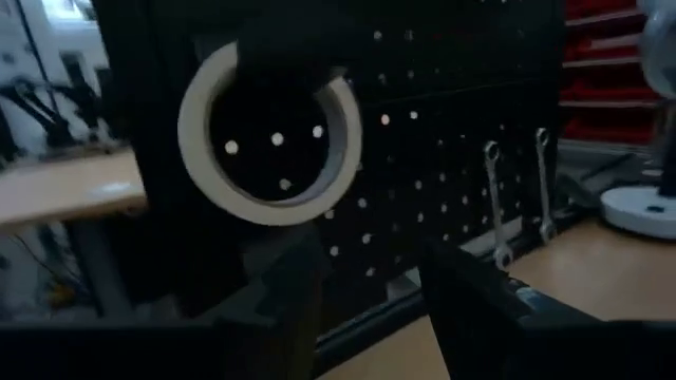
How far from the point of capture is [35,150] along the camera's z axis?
172.2cm

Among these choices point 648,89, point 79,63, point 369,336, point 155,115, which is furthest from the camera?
point 79,63

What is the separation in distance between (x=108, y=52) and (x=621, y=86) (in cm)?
359.3

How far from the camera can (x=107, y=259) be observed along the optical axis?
1.098 m

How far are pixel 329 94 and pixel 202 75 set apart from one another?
2.74 inches

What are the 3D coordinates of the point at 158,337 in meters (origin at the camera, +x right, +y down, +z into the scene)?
(-0.019, 0.015, 0.035)

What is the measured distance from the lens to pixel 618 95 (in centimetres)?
270.1

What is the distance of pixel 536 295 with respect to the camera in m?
0.068

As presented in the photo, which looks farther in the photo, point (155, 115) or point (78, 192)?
point (78, 192)

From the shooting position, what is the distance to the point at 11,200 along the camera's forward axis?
849 mm

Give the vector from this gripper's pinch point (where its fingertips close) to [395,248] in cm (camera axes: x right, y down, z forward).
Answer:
(4.1, 3.2, 20.5)

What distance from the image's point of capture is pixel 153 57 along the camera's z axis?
0.187 metres

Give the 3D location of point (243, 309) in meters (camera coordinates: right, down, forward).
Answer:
(-0.017, 0.021, 0.061)

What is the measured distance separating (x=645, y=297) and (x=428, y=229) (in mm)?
211

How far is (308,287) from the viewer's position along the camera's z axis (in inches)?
3.08

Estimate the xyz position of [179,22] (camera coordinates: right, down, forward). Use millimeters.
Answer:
(-91, -96, 191)

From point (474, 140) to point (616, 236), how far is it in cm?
24.9

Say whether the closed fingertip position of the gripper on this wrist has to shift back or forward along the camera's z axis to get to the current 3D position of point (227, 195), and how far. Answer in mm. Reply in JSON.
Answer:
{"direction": "forward", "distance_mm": 60}

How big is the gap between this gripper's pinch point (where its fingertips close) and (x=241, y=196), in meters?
0.088

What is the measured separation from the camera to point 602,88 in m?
2.833

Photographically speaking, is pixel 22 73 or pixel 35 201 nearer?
pixel 35 201

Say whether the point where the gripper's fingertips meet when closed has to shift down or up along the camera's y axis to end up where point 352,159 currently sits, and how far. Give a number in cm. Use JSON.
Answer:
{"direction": "up", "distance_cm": 3.9}

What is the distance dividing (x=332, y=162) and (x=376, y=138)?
85 millimetres

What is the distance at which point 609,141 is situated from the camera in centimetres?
281.7

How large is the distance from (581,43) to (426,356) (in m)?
3.553

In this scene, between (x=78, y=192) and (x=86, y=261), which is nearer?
(x=78, y=192)

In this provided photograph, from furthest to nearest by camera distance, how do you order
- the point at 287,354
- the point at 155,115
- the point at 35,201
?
1. the point at 35,201
2. the point at 155,115
3. the point at 287,354
